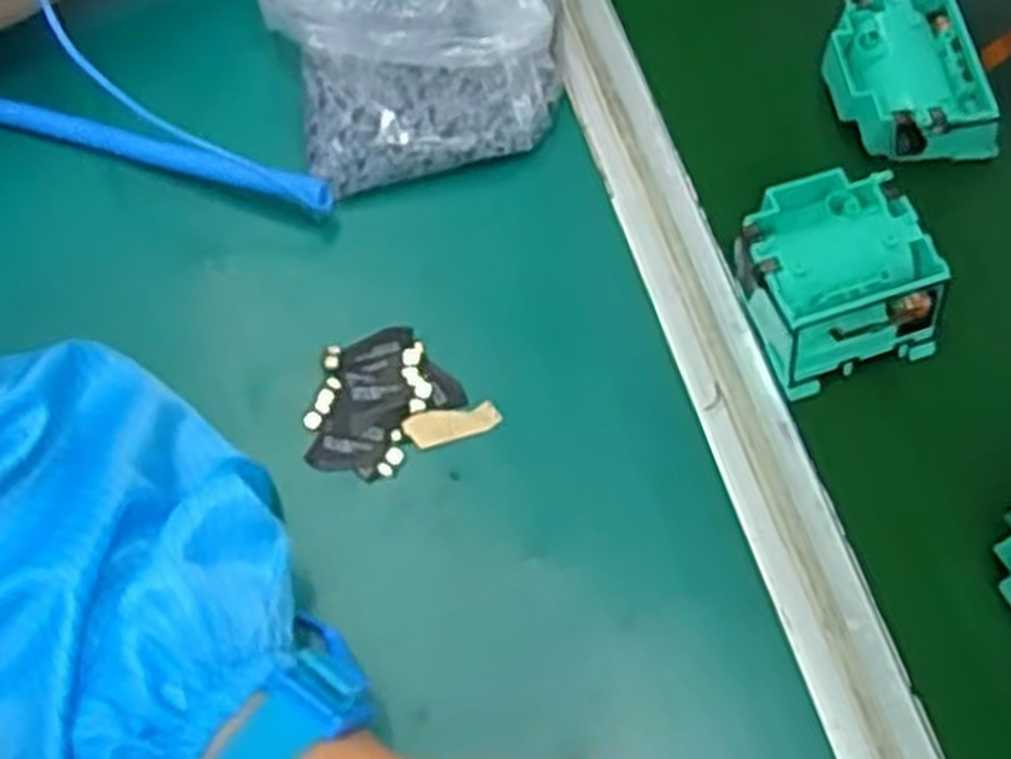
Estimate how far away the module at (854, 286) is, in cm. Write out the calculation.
Endpoints: (810, 175), (873, 362)
Actual size ≈ 8.3 cm
Apparent size = sqrt((873 - 810)^2 + (362 - 175)^2) = 197 px
Focal length ≈ 1090 px
Distance = focal length * actual size / apparent size = 1090 * 8.3 / 197 = 45.9 cm
